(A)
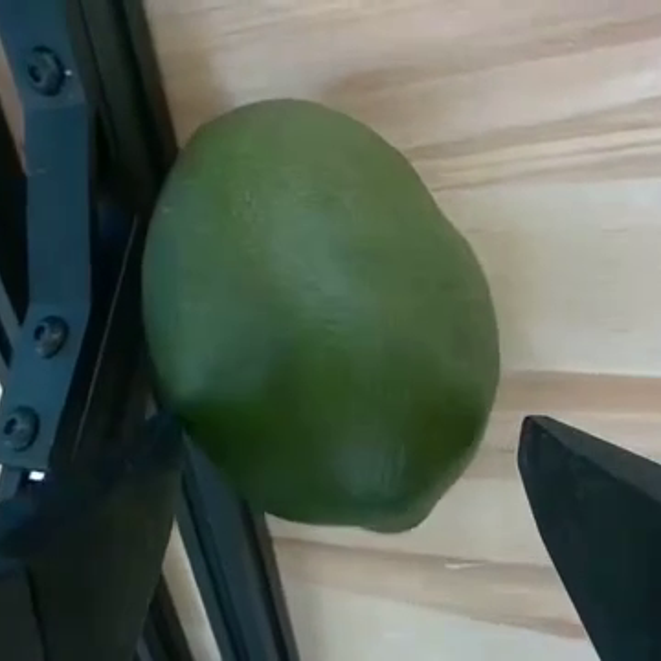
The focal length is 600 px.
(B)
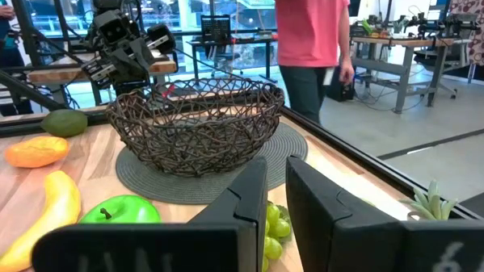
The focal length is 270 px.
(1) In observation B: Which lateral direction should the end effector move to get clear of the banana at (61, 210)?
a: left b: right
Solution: b
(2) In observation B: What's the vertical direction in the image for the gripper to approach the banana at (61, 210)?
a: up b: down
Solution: b
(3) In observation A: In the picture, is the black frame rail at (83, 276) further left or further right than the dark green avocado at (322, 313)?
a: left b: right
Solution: a
